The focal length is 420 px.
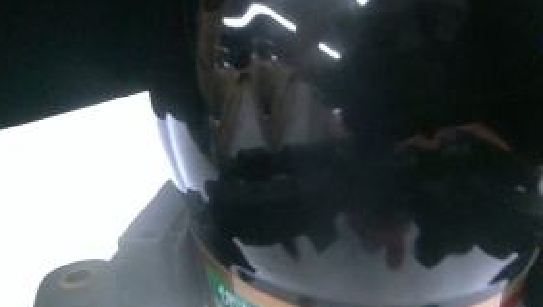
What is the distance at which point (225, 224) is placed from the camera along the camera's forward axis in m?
0.064

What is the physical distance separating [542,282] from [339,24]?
6.6 centimetres

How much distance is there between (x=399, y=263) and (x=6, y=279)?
256mm

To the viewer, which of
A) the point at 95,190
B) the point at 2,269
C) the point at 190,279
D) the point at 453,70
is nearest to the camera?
the point at 453,70

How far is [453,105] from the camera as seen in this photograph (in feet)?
0.155

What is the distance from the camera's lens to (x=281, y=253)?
0.197 feet

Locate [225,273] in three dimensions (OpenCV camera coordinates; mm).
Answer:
(-8, 20, 70)

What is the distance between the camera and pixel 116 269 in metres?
0.067

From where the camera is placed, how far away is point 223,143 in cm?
5.8

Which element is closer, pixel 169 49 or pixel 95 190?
pixel 169 49

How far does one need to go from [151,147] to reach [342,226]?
0.340 metres

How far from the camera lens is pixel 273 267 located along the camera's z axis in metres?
0.062

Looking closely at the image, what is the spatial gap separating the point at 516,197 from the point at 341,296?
0.028 meters

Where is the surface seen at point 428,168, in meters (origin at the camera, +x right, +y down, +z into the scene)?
(0.019, 0.002, 0.050)

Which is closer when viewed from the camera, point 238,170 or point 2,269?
point 238,170

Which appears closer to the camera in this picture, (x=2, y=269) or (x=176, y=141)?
(x=176, y=141)

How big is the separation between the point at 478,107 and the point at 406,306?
3.1cm

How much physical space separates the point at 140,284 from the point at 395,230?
4.1 centimetres

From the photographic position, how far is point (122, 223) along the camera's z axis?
0.928 ft

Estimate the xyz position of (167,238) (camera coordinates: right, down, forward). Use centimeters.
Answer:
(-1.7, 1.4, 7.3)

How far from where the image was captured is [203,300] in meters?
0.081

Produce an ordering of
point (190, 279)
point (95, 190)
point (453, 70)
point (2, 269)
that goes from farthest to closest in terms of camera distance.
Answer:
point (95, 190) > point (2, 269) > point (190, 279) > point (453, 70)

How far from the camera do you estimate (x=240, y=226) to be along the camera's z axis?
0.062 meters
